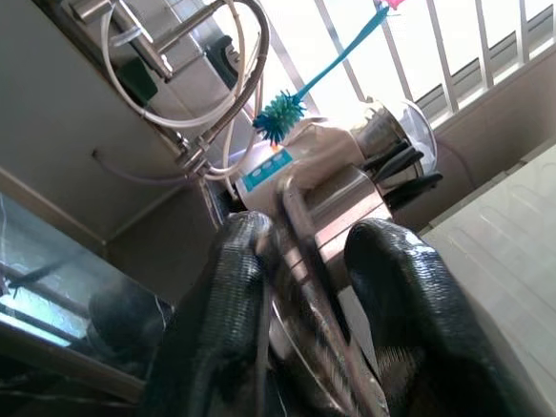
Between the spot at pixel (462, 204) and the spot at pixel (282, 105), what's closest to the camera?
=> The spot at pixel (282, 105).
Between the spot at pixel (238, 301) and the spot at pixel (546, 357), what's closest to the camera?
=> The spot at pixel (238, 301).
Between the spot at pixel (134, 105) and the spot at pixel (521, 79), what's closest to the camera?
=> The spot at pixel (134, 105).
